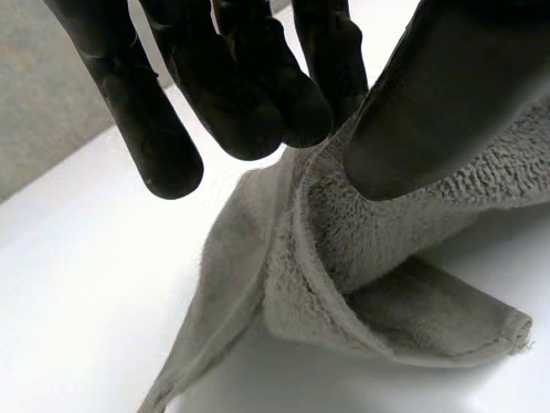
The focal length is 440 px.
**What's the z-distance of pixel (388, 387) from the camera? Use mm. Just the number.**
237

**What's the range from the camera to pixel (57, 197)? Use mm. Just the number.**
600

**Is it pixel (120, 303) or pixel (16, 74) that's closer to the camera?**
pixel (120, 303)

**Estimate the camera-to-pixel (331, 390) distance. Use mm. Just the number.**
250

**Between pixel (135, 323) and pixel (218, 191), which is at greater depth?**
pixel (218, 191)

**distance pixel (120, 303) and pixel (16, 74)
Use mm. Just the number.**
424

